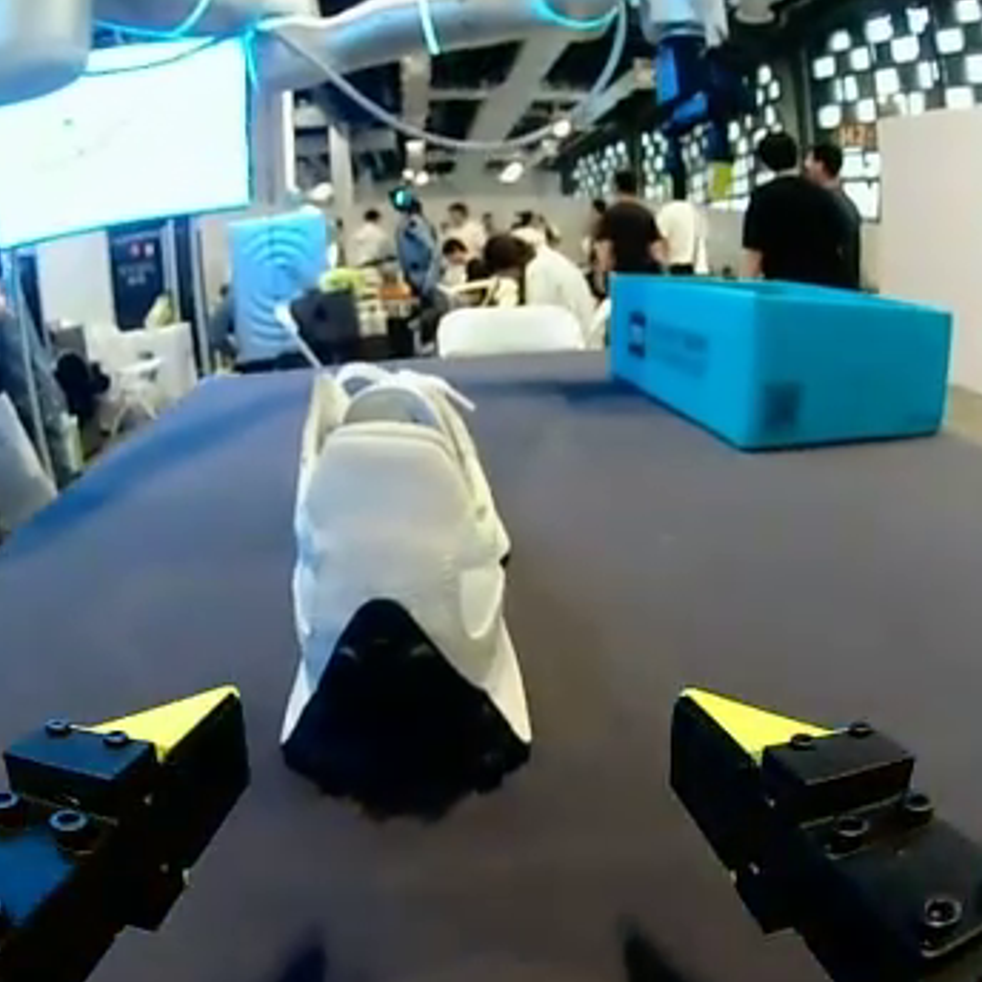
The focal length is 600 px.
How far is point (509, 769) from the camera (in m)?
0.20
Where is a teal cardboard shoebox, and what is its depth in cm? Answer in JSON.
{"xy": [769, 363], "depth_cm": 47.2}
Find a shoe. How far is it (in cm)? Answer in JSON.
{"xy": [406, 700], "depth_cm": 17.2}
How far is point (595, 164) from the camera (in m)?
6.53
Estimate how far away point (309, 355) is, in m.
2.68
